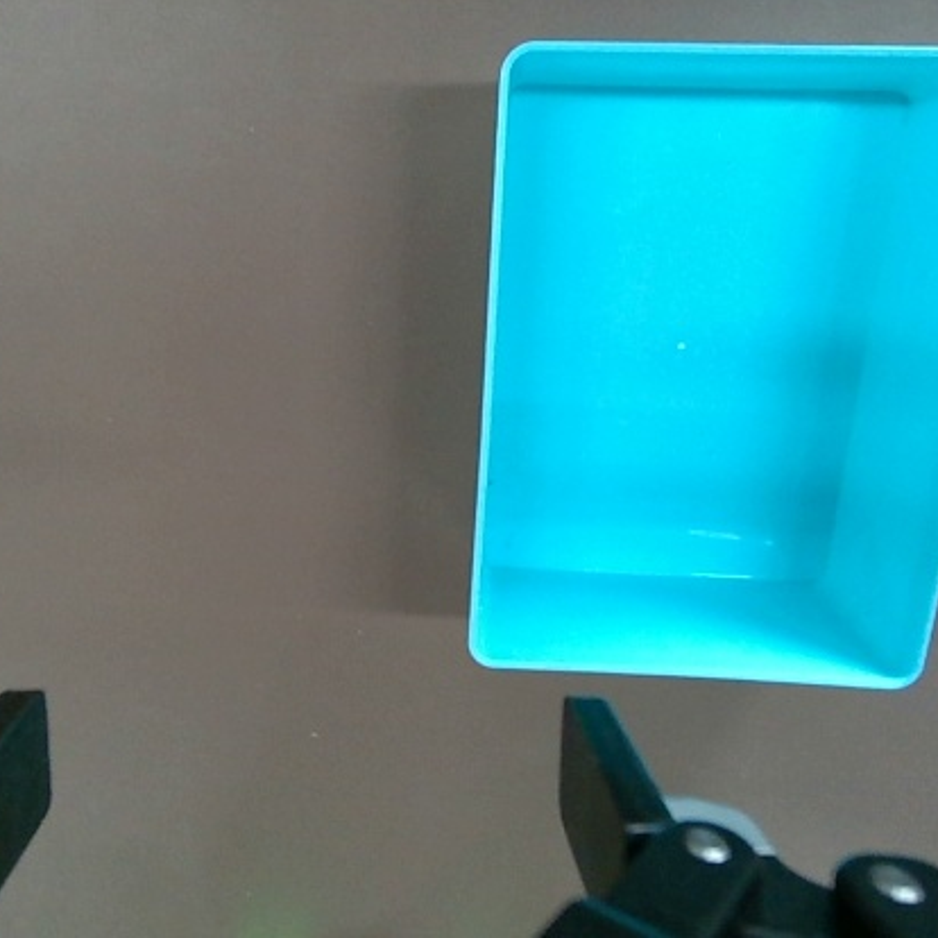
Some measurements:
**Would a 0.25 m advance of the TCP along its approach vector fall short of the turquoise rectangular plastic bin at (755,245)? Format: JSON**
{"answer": true}

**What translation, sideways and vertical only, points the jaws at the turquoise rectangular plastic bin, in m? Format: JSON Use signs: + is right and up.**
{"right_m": 0.236, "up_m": 0.107}

